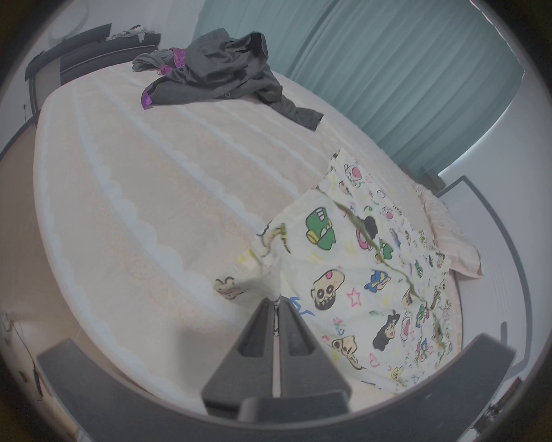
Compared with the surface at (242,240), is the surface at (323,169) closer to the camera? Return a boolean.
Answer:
False
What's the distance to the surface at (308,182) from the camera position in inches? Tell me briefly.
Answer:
Estimated at 8.4 in.
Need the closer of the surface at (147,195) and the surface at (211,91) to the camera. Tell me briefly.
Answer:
the surface at (147,195)
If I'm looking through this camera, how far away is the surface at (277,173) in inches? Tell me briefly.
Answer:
7.7 in.
